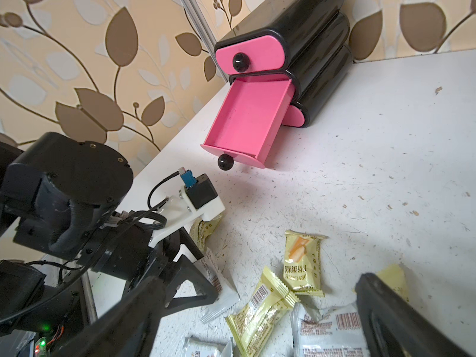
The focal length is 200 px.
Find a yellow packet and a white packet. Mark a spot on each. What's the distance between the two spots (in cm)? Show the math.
Yellow packet: pixel (302, 258), depth ≈ 24.1 cm
White packet: pixel (228, 296), depth ≈ 26.7 cm
Difference across the image ≈ 10.9 cm
Depth difference = 26.7 - 24.1 = 2.6 cm
Distance = sqrt(difference across the image^2 + depth difference^2) = sqrt(10.9^2 + 2.6^2) = 11.2 cm
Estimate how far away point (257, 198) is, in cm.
35.5
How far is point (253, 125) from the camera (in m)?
0.390
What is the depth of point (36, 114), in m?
0.507
